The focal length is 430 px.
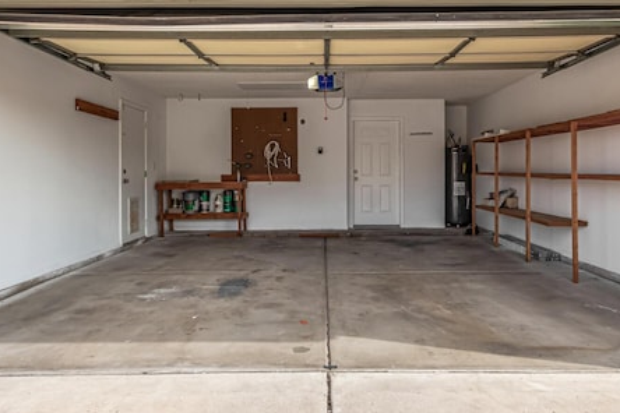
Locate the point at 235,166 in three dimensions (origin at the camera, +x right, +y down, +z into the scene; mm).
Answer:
(-1281, -701, 7518)

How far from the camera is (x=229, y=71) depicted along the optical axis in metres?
5.25

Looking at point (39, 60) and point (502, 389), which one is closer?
point (502, 389)

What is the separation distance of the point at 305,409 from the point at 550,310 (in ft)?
7.64

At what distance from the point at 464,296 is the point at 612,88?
8.18 feet

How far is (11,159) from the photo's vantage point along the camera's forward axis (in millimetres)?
3915

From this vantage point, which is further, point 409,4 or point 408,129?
point 408,129

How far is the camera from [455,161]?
755 cm

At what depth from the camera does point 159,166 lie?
295 inches

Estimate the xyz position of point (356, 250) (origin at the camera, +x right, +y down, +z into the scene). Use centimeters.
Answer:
(66, 60, 606)

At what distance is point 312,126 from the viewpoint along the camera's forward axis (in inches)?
299

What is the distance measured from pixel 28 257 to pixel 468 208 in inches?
255

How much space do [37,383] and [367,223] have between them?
245 inches

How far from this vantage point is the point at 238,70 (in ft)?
16.8

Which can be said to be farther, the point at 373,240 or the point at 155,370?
the point at 373,240

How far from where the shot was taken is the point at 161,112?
7440 millimetres

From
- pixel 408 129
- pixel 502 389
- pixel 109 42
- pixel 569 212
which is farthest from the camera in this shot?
pixel 408 129

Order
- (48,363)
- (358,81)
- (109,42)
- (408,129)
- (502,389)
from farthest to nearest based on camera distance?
1. (408,129)
2. (358,81)
3. (109,42)
4. (48,363)
5. (502,389)

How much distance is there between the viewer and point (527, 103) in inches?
228

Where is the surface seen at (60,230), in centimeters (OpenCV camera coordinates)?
(-262, 25, 469)

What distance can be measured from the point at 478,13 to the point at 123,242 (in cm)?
537

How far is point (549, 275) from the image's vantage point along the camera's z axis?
4.49 m

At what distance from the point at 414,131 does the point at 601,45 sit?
12.9 feet
